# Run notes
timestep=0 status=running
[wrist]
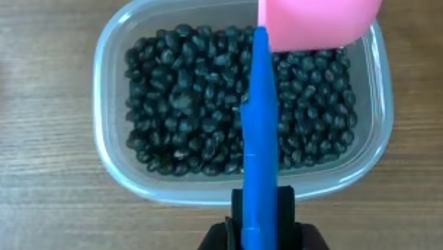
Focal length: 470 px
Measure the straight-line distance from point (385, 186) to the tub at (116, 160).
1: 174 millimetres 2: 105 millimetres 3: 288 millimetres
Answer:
1
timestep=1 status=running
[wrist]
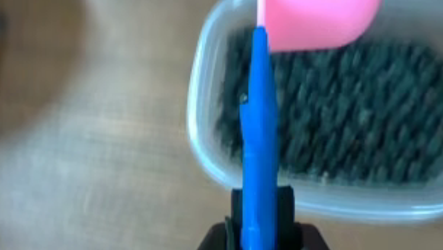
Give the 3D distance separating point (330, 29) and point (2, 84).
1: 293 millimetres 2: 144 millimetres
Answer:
1
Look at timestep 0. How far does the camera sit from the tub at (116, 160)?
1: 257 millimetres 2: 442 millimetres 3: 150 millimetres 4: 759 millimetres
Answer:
1
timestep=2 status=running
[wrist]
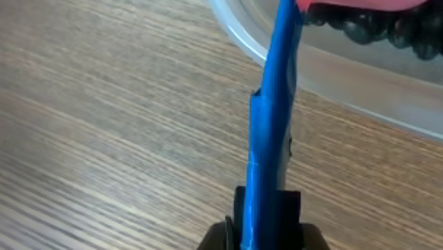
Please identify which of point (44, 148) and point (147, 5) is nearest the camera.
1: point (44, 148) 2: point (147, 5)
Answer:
2
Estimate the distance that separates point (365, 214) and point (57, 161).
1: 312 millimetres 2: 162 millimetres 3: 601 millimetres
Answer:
2
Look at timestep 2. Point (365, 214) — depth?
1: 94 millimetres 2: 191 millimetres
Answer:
2
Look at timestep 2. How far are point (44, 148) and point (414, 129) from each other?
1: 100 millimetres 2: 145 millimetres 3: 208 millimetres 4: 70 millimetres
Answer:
3
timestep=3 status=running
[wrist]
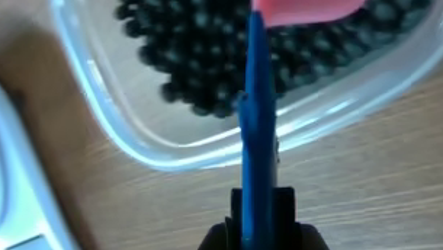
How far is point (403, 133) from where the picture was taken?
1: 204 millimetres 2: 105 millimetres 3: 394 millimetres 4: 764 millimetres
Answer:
1
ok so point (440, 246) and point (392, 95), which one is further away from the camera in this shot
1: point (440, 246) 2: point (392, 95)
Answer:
1
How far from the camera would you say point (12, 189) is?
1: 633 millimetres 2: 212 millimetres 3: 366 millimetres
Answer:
3
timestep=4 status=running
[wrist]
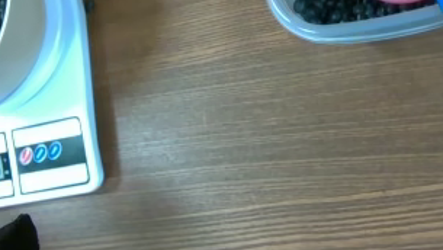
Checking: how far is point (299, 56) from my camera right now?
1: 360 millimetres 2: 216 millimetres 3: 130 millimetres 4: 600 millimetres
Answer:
1
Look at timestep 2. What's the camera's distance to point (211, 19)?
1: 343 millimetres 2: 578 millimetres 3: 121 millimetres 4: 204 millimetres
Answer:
4
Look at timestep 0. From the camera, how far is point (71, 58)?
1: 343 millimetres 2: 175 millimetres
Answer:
1
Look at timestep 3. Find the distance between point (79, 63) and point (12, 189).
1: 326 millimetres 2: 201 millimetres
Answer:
2
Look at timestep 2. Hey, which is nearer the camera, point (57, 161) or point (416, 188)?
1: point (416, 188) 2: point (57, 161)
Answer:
1
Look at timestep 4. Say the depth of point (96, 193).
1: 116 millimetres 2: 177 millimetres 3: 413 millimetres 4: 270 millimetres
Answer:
3
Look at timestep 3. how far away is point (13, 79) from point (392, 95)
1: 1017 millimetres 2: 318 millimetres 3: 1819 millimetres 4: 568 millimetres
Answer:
2
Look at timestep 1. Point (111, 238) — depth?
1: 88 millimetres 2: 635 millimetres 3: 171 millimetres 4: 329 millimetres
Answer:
4
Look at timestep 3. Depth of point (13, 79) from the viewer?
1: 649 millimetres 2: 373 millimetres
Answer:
2
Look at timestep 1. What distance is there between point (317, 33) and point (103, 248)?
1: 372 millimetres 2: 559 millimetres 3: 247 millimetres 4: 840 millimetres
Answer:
3
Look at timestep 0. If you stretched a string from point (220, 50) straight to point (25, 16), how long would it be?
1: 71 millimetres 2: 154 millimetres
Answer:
2
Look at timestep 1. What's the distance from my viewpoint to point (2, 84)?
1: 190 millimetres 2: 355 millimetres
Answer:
2
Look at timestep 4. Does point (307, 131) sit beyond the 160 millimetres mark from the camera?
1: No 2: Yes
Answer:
2
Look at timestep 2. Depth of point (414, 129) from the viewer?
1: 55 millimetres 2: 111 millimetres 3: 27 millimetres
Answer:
2
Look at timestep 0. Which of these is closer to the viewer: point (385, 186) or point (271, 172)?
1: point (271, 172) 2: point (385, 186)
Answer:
1
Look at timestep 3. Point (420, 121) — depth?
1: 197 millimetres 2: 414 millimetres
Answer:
1
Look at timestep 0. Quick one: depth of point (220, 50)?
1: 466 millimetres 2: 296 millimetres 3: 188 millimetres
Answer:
2
